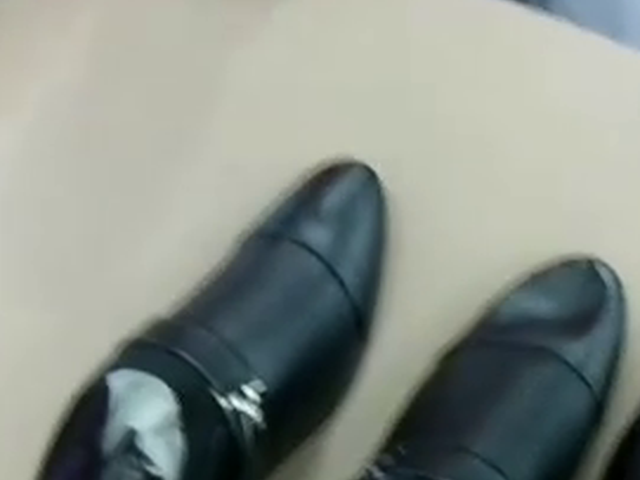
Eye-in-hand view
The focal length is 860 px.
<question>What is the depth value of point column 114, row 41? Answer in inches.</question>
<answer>23.0 inches.</answer>
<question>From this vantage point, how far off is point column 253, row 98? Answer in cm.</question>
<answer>53.6 centimetres.</answer>
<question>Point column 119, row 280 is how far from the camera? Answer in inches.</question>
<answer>19.5 inches.</answer>
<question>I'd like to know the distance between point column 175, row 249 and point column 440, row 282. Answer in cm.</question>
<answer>15.5 centimetres.</answer>
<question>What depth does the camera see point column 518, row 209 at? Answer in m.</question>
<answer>0.467 metres.</answer>
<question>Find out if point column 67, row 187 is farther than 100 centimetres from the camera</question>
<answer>No.</answer>
